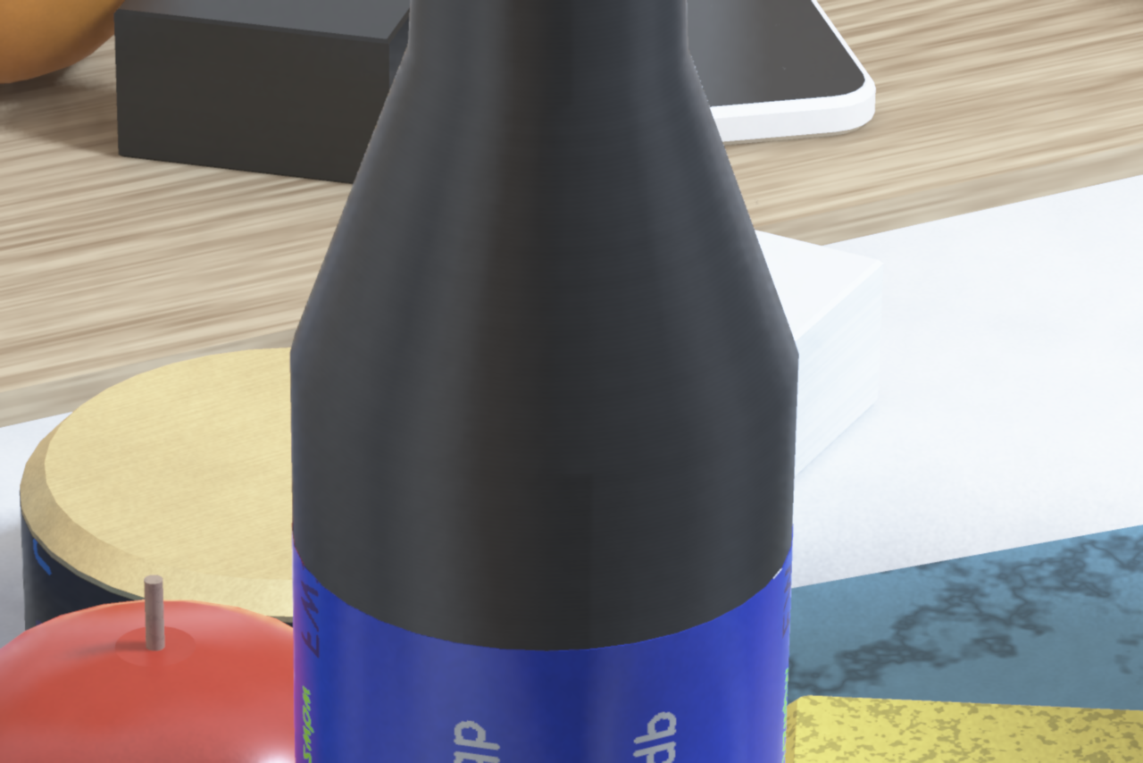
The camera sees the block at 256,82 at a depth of 93.9 cm.
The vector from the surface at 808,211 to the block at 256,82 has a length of 10.6 cm.
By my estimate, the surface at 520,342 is 56.3 cm from the camera.
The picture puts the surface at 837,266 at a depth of 86.6 cm.
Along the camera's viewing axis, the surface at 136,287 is 90.4 cm out.
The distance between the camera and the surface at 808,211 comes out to 93.6 cm.
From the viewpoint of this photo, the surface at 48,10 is 95.3 cm away.
